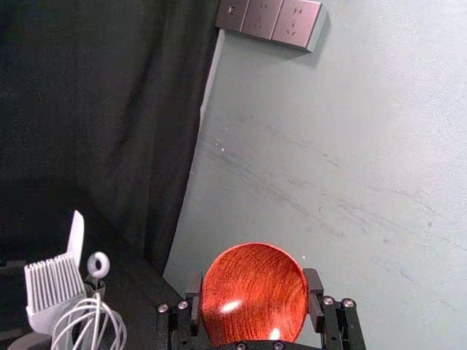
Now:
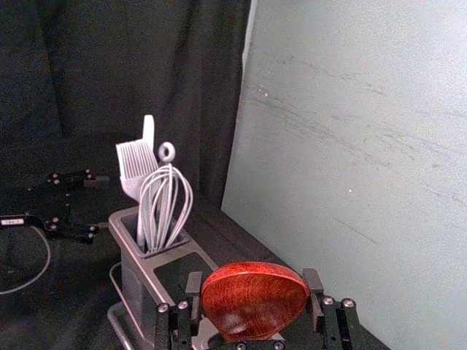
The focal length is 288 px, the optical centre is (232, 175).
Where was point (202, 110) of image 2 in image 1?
[154, 159]
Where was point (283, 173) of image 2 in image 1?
[236, 232]
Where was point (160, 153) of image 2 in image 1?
[90, 266]
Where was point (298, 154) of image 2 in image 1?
[253, 214]
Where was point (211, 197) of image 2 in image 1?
[158, 250]
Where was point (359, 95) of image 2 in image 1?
[315, 163]
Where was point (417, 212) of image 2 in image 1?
[369, 285]
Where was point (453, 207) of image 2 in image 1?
[402, 283]
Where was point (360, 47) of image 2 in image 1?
[317, 118]
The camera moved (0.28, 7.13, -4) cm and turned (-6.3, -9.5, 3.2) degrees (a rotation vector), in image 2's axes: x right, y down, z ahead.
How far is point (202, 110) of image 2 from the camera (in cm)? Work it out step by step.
In image 1: (154, 159)
Lens distortion: small
Corrected for the turn = (154, 159) rotated by (6.3, 9.5, -3.2) degrees = (201, 131)
Disparity in y = 131 - 110 = 21 px
Pixels from centre = 131 - 175 = -44 px
Depth = (focal length * move down - pixels from centre * move ahead) / disparity = (288 * 7.13 - (-44) * (-4)) / 21 = (2053.44 - 176) / 21 = 1877.44 / 21 = 89.4 cm
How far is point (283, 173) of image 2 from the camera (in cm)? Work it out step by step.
In image 1: (236, 232)
Lens distortion: small
Corrected for the turn = (236, 232) rotated by (6.3, 9.5, -3.2) degrees = (286, 199)
Disparity in y = 199 - 173 = 26 px
Pixels from centre = 199 - 175 = 24 px
Depth = (focal length * move down - pixels from centre * move ahead) / disparity = (288 * 7.13 - 24 * (-4)) / 26 = (2053.44 - (-96)) / 26 = 2149.44 / 26 = 82.7 cm
